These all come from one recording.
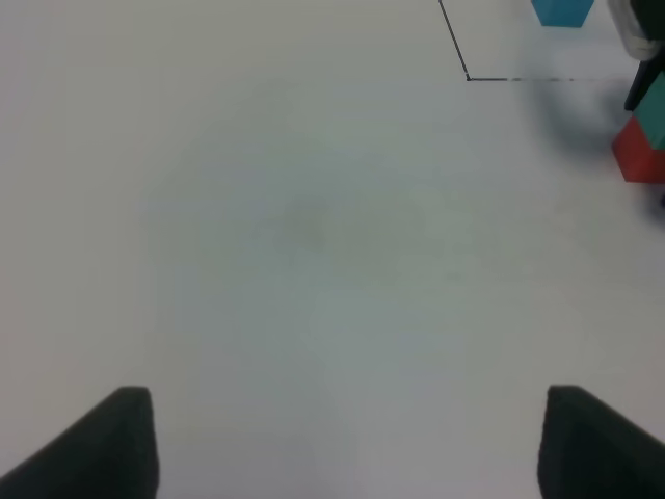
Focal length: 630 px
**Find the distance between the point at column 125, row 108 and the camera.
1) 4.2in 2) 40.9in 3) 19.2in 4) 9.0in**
3

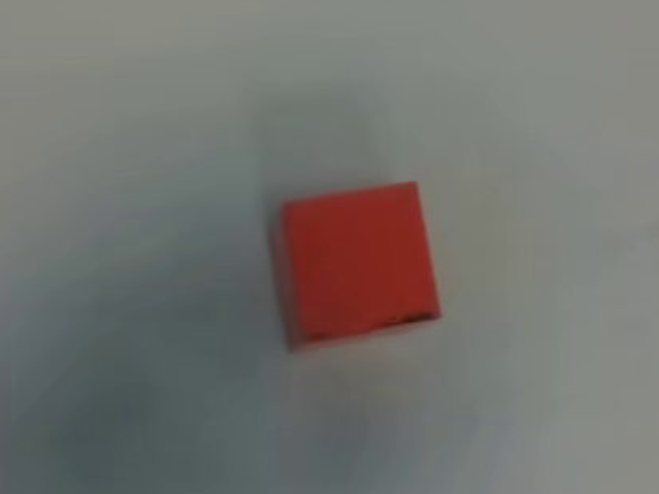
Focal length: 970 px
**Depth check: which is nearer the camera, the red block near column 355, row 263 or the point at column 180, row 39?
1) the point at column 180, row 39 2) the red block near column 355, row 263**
2

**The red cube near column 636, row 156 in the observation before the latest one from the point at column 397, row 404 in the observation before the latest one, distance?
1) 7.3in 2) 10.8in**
2

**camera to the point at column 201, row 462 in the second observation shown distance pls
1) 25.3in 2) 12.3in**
2

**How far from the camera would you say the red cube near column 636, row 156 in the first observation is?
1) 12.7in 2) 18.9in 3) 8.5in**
2

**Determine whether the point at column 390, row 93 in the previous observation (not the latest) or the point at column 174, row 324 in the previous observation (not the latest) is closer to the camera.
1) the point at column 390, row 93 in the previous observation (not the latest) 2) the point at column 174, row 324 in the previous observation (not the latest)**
2

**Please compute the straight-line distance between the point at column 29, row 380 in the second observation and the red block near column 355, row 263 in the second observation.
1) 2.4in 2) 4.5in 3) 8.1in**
2

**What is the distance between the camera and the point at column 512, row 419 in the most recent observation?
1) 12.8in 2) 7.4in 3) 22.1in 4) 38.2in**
1

